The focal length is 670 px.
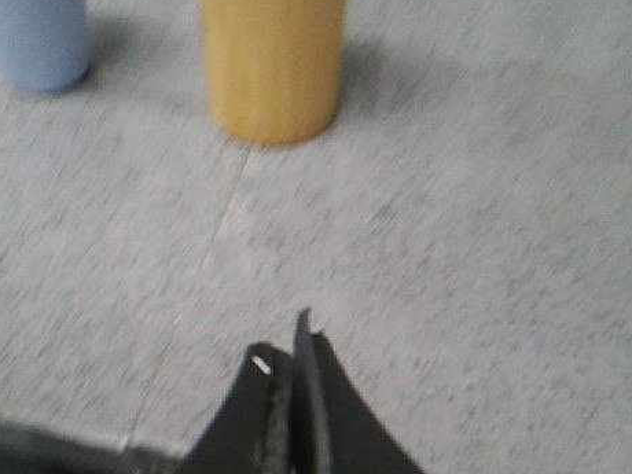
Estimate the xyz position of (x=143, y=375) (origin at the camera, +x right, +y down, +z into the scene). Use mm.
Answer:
(-77, 61, 300)

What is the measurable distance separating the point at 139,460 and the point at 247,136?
18.5cm

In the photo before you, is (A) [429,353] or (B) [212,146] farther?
(B) [212,146]

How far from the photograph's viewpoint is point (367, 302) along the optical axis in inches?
12.86

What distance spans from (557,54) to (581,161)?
10.0 centimetres

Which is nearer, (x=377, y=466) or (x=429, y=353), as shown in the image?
(x=377, y=466)

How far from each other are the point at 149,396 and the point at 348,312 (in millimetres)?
98

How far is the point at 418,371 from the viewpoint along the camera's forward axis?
305 mm

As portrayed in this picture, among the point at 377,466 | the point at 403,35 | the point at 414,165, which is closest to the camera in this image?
the point at 377,466

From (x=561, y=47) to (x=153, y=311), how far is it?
32.0 centimetres

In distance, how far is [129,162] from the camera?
0.380 meters

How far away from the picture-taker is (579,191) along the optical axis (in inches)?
14.80

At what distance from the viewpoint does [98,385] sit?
296 millimetres

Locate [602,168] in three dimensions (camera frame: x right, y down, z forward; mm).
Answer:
(159, -39, 388)

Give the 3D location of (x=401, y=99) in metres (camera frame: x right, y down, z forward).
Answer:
(0.053, -0.086, 0.421)

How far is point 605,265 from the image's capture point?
34.5 cm

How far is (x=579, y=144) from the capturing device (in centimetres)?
40.0

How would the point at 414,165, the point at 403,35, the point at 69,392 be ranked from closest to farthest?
1. the point at 69,392
2. the point at 414,165
3. the point at 403,35

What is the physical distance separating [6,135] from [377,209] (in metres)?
0.223

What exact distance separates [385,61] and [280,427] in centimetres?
38.7

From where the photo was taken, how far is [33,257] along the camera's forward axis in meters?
0.338

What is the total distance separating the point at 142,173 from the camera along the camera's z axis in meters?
0.375

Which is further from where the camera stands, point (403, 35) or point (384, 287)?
point (403, 35)
